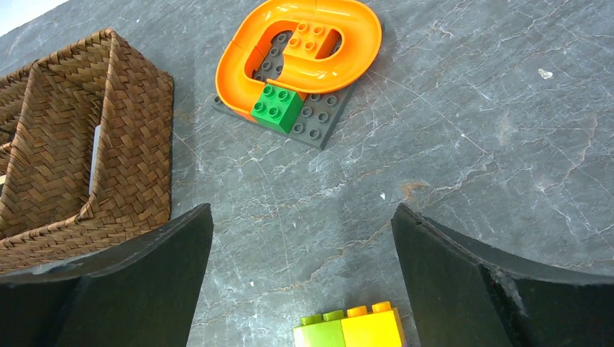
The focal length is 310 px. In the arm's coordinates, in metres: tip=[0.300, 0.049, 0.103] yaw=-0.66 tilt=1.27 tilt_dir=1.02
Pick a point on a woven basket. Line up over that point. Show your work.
Woven basket: pixel (95, 83)
Where the gripper would land: (346, 238)
Offset right in the image: about -0.276 m
Offset up in the image: about 0.186 m
Image right, in the arm's axes = (cos(yaw), sin(yaw)) = (cos(-0.66), sin(-0.66)) = (0.790, -0.613)
Image up, in the arm's axes = (-sin(yaw), cos(yaw)) = (0.613, 0.790)
Move = offset right * image right + offset up * image up = -0.276 * (0.790, -0.613) + 0.186 * (0.613, 0.790) = (-0.104, 0.316) m
Target = tip + move = (0.300, 0.049) + (-0.104, 0.316) = (0.196, 0.365) m
Length of the move = sqrt((-0.104)^2 + 0.316^2) = 0.333 m
Lined up before moving (within 0.02 m)? 0.333 >= 0.02, so no
